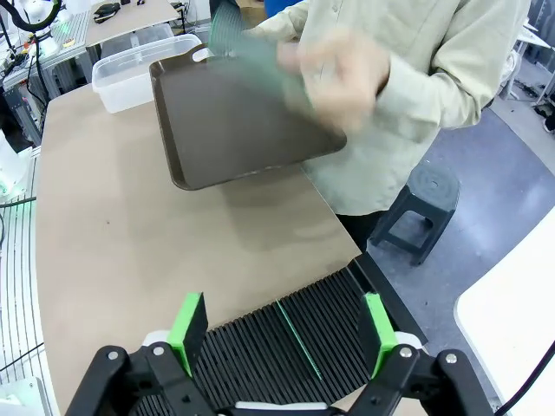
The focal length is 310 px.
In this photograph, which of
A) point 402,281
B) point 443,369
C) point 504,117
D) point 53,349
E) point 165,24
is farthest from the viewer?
point 504,117

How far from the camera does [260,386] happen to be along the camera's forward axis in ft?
1.273

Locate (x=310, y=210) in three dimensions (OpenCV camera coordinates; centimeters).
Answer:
(6.4, -1.1, 58.9)

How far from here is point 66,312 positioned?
0.440 meters

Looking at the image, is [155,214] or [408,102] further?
[155,214]

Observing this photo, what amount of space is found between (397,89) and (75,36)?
2.068 meters

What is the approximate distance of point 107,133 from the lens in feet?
2.281

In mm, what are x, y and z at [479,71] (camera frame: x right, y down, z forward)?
(288, -207, 343)

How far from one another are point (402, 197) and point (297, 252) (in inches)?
36.76

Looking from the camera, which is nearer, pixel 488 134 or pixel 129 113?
pixel 129 113

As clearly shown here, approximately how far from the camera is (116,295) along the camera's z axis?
1.536 feet

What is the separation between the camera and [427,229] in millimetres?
1605

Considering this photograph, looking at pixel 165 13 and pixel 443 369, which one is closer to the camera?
pixel 443 369

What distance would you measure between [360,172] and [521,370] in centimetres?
52.5

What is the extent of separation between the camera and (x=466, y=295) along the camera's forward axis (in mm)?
502

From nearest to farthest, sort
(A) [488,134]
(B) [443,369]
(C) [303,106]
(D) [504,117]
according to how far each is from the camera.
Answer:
(B) [443,369]
(C) [303,106]
(A) [488,134]
(D) [504,117]

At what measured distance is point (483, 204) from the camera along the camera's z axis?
1.764 m

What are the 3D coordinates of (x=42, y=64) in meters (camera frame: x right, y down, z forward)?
(-1.382, -0.894, 1.289)

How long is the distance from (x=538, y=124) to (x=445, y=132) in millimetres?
1696

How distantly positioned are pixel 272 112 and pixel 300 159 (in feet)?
0.436

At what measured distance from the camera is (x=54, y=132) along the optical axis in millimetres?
703

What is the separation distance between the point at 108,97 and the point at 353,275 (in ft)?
2.344

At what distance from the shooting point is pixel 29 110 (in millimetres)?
1532
